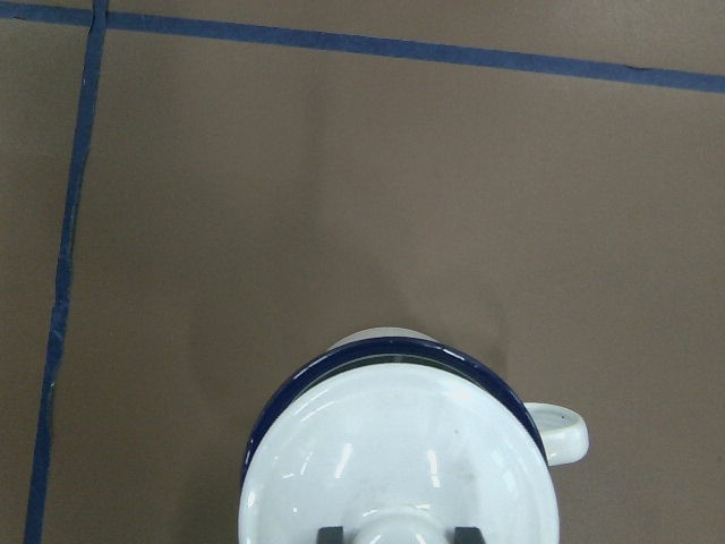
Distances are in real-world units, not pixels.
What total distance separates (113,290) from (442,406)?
0.21 metres

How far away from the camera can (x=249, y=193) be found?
29.4cm

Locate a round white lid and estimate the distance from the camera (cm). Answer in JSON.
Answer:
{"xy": [397, 455], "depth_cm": 16.3}

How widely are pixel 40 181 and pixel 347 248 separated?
17.0 centimetres

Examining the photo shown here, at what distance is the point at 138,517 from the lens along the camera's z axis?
29.1cm

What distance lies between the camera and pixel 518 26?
0.29 metres

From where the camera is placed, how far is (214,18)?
0.970 ft

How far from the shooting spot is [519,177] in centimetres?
29.2

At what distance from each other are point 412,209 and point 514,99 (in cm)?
7.9

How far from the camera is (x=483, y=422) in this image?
16.7 cm

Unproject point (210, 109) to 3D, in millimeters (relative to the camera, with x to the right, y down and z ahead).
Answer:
(-107, -87, 295)

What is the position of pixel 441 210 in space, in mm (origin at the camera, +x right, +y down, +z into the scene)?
(16, -33, 292)

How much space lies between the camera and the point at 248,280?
293mm

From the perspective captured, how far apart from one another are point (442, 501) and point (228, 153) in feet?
0.70

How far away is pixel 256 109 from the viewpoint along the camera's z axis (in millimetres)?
295
